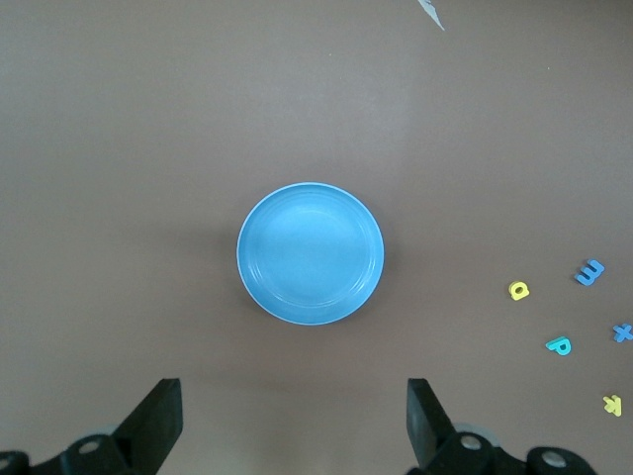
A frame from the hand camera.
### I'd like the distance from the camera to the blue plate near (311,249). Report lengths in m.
0.533 metres

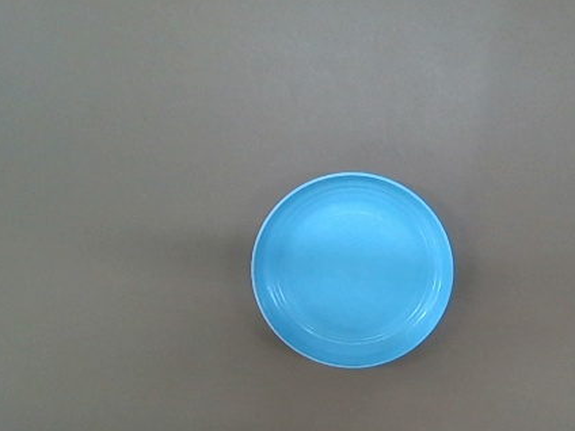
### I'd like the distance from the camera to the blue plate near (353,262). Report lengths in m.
0.532 metres

